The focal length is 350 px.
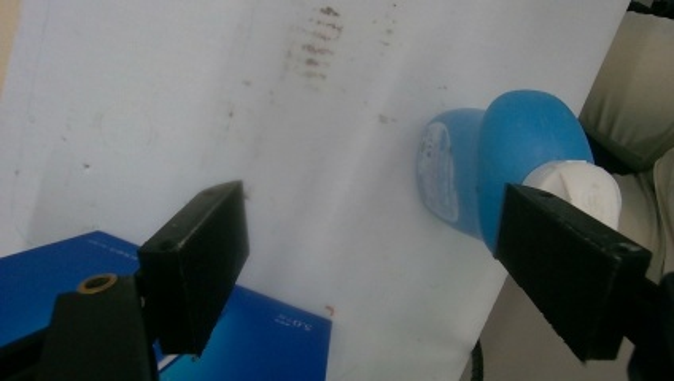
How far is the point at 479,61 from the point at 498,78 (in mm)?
23

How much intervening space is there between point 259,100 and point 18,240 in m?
0.278

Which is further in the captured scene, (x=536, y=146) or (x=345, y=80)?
(x=345, y=80)

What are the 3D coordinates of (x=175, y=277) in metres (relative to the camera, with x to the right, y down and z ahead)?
(-0.033, 0.017, 0.069)

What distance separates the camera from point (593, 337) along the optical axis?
0.230 ft

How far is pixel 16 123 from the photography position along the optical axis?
0.322 m

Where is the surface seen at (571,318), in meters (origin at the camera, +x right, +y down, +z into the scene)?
(0.052, 0.028, 0.075)

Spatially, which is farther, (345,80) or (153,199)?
(153,199)

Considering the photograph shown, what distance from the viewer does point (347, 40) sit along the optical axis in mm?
300

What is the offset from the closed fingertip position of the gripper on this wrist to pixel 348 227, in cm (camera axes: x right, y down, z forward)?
(0.1, 2.7, 20.9)

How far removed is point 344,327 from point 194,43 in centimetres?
29.8

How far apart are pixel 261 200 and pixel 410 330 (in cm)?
19.1

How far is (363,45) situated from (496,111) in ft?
0.573

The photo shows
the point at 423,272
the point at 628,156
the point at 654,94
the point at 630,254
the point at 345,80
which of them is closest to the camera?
the point at 630,254

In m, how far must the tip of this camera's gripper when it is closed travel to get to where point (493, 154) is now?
0.077

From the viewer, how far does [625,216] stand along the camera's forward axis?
1.383 feet

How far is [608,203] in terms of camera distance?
119 millimetres

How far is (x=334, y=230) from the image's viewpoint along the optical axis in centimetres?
32.3

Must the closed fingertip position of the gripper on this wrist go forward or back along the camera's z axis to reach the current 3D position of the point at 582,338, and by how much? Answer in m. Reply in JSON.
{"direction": "back", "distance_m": 0.041}

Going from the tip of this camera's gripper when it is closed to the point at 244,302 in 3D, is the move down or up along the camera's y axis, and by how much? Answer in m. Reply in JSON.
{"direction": "down", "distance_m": 0.094}

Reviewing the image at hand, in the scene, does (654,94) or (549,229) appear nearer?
(549,229)

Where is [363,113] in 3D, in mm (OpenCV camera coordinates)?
(23, -69, 308)

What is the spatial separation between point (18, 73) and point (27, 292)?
21.7 centimetres

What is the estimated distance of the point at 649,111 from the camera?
421 millimetres

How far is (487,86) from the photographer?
300mm

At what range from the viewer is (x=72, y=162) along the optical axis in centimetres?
32.5

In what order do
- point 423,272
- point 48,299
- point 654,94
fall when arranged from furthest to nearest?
point 654,94 → point 423,272 → point 48,299
